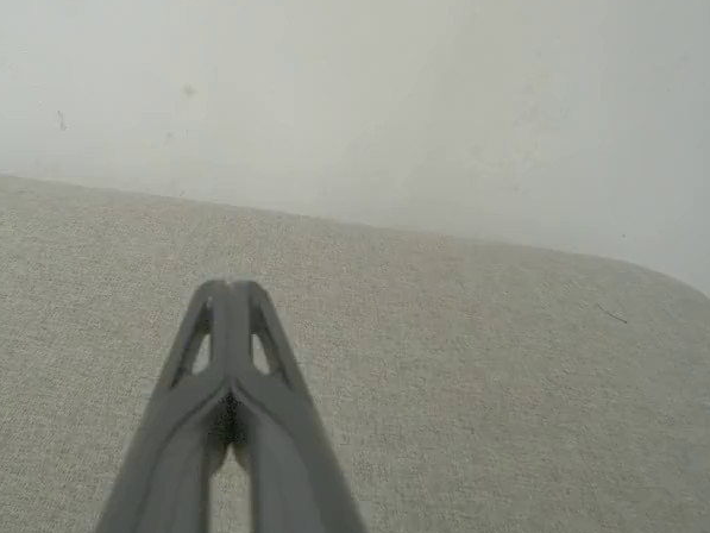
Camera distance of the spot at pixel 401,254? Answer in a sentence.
Along the camera's viewing axis, the spot at pixel 401,254 is 43.5 centimetres out.

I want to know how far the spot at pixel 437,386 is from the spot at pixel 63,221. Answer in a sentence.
Taking depth into account, the spot at pixel 437,386 and the spot at pixel 63,221 are 25.9 centimetres apart.

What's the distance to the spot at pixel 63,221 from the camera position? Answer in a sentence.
In camera coordinates, the spot at pixel 63,221 has a depth of 37.2 centimetres.

